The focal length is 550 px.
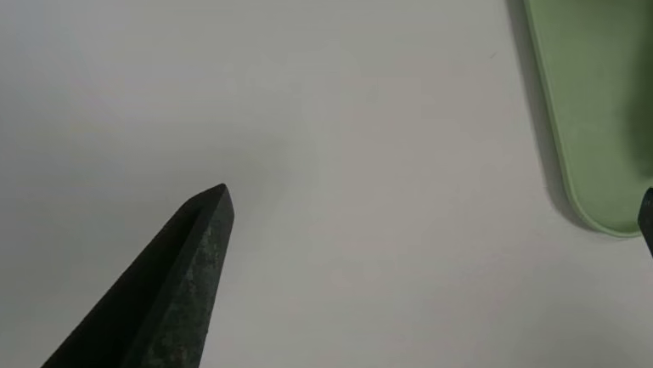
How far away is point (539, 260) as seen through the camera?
29.8 centimetres

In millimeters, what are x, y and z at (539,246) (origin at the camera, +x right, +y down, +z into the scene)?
(122, 35, 299)

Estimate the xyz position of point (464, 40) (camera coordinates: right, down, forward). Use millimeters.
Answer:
(79, -82, 312)

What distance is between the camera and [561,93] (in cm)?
30.4

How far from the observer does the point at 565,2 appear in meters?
0.31

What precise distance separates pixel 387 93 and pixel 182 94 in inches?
4.43

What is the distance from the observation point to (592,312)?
0.963 feet

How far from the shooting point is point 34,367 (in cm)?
30.7

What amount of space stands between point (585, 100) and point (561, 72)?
2.1cm

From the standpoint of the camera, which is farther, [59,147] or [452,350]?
[59,147]

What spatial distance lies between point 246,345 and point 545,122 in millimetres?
210

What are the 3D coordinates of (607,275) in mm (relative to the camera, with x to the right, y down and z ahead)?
(162, 52, 295)

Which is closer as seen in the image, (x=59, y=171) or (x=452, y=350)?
(x=452, y=350)

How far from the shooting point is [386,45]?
12.35 inches

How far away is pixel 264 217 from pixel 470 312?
126 millimetres

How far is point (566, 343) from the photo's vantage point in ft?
0.96

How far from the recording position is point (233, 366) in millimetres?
301

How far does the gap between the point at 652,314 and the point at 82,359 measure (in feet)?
1.02

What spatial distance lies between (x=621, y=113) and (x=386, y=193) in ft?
0.47

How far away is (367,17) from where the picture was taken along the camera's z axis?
31.6 cm
